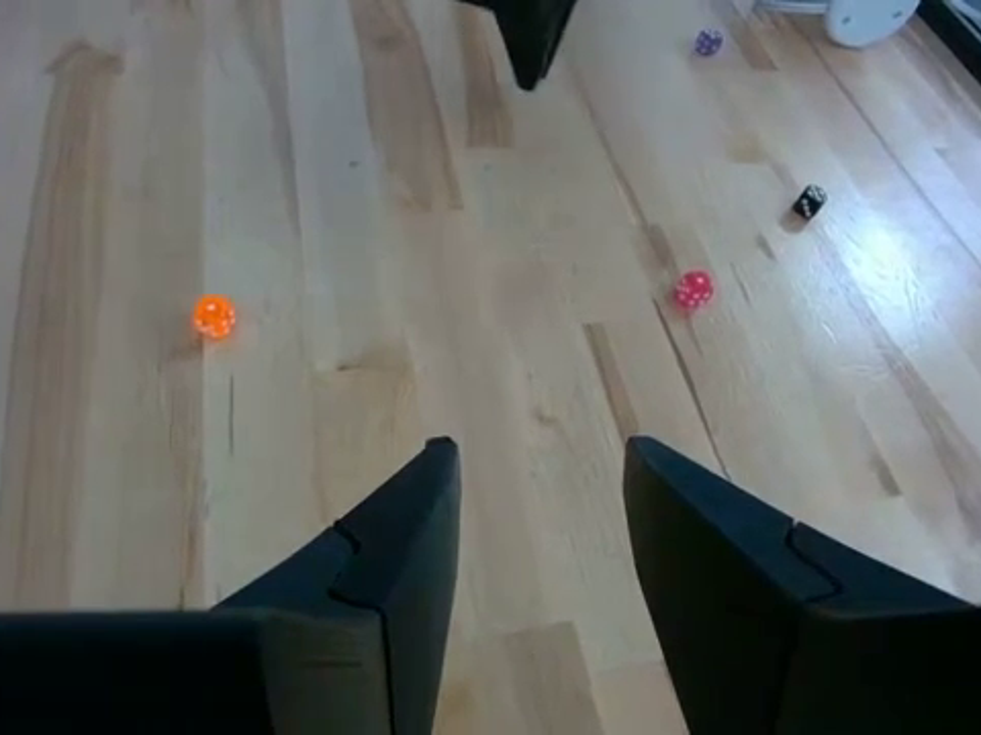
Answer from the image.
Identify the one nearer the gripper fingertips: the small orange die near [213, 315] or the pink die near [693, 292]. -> the small orange die
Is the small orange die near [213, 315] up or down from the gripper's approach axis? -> down
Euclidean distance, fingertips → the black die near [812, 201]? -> 36.2 cm
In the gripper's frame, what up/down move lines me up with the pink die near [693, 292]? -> down by 3.2 cm
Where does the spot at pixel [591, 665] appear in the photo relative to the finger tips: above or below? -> below
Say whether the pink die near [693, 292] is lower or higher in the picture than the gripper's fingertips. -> higher
